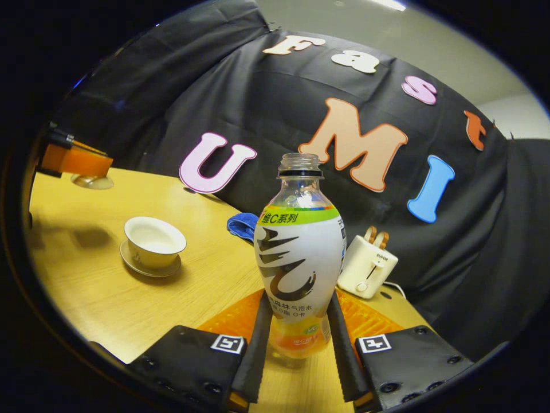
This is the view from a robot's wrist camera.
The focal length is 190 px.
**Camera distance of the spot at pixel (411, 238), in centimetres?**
Looks like 54.1 centimetres.

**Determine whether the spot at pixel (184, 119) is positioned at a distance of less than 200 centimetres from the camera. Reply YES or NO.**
YES

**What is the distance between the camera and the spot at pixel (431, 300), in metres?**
Roughly 0.443 metres.

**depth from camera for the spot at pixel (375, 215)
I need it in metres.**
Approximately 0.599 metres.

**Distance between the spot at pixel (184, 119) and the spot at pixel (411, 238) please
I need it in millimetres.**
About 1103 millimetres.

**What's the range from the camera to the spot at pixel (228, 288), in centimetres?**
I'd say 24.2 centimetres.

